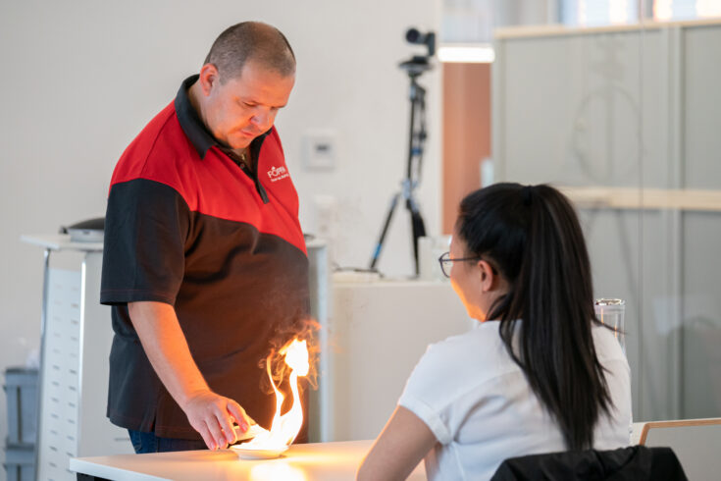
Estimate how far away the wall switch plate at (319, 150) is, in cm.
533.2
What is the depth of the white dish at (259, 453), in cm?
314.5
